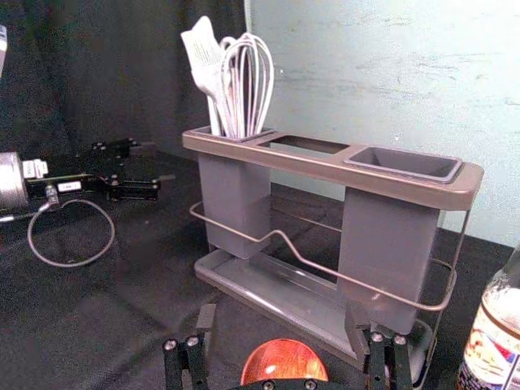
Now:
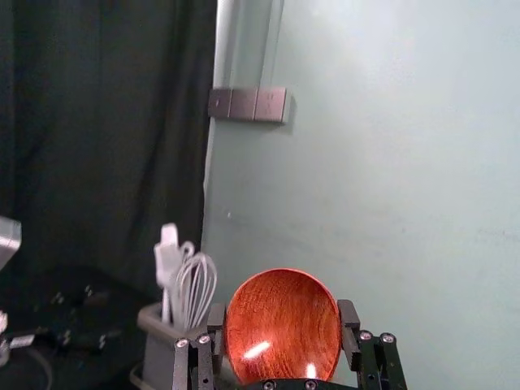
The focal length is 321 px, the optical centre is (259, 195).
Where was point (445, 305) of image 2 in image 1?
out of view
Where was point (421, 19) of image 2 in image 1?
out of view
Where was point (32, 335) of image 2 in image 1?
[78, 182]
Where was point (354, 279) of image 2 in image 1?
[445, 116]
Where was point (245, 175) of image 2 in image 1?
[295, 15]
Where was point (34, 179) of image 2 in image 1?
[61, 53]
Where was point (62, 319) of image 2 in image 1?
[108, 165]
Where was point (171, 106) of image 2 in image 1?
out of view
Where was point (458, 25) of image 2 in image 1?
out of view
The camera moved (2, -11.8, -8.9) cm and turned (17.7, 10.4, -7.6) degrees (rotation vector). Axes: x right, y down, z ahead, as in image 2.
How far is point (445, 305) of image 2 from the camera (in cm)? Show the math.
In image 1: out of view, so can't triangulate
Depth by eye: about 71.8 cm
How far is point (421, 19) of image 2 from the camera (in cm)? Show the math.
In image 1: out of view, so can't triangulate
Depth by eye: about 71.7 cm
